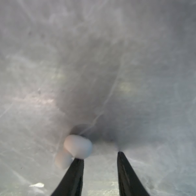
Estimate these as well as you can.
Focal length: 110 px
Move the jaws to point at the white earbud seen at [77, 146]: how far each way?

17 mm left; 14 mm up

